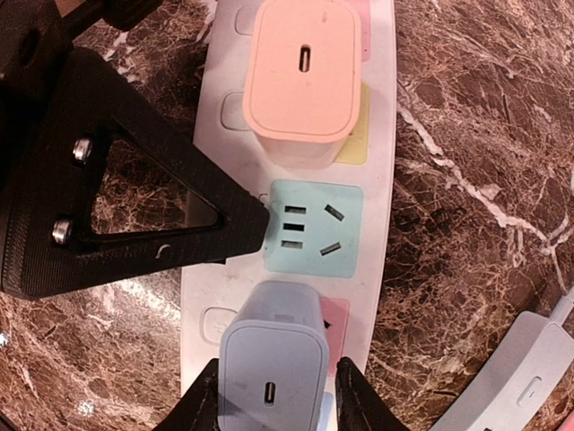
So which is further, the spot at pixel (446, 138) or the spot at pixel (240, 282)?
spot at pixel (446, 138)

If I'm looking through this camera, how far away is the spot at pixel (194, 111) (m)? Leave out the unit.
0.142

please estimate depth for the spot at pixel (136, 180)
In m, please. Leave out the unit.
0.146

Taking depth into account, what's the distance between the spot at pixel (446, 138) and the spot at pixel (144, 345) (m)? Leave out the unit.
0.192

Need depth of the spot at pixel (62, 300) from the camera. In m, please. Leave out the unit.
0.152

